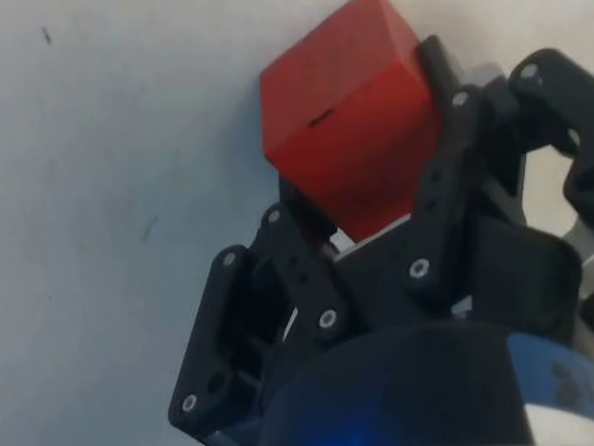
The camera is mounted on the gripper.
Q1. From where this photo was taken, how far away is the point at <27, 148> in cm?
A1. 27.5 centimetres.

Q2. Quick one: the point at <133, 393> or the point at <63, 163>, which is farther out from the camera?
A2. The point at <133, 393>.

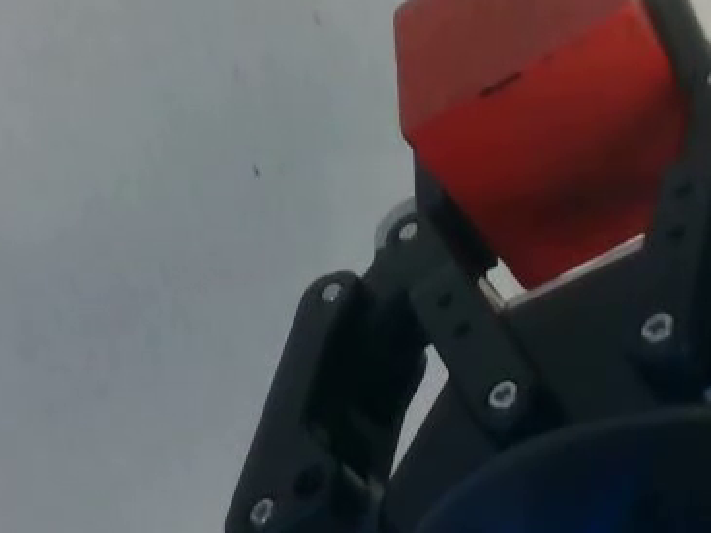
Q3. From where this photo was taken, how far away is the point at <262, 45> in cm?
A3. 42.9 centimetres.

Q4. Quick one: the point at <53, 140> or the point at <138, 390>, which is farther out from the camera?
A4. The point at <138, 390>.

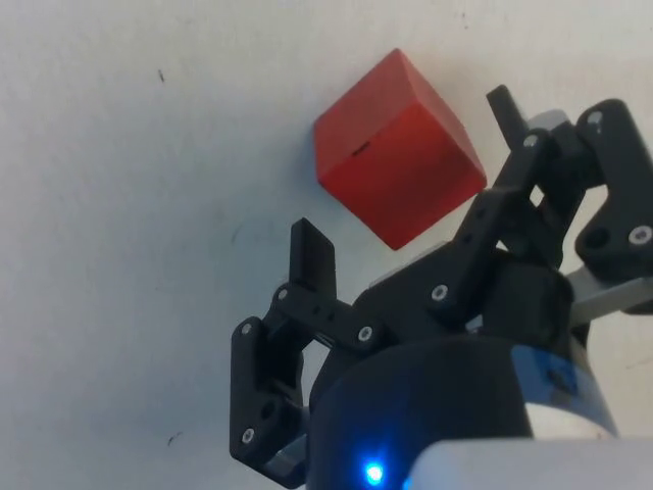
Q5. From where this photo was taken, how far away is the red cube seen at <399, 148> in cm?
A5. 22.9 centimetres.

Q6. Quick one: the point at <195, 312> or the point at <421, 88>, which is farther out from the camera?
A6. The point at <195, 312>.

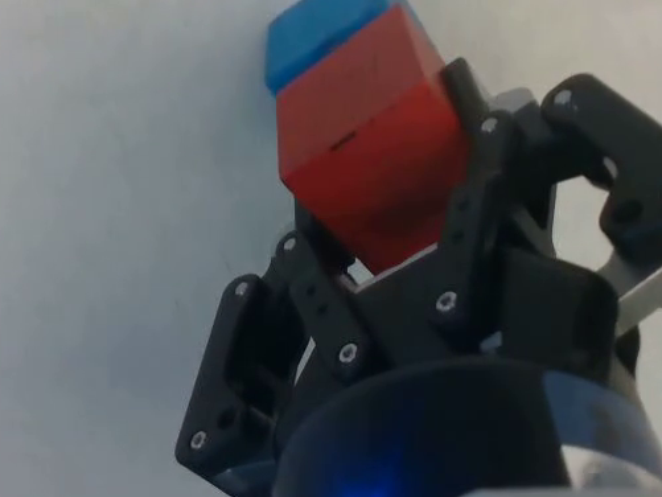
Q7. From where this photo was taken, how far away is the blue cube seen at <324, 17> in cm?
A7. 27.7 centimetres.

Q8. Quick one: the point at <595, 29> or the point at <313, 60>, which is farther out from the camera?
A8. The point at <595, 29>.

